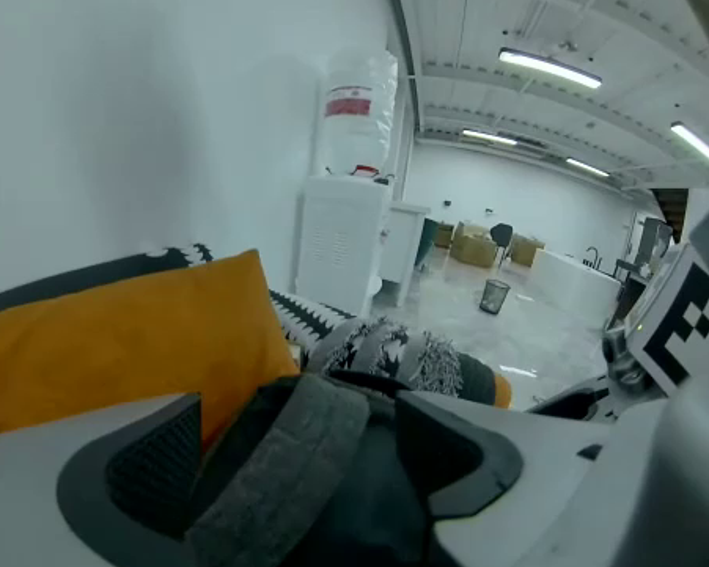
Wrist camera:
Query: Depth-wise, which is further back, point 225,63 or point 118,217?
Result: Point 225,63
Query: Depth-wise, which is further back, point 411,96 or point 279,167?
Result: Point 411,96
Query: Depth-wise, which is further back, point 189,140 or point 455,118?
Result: Point 455,118
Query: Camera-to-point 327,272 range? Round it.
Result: 0.88 meters
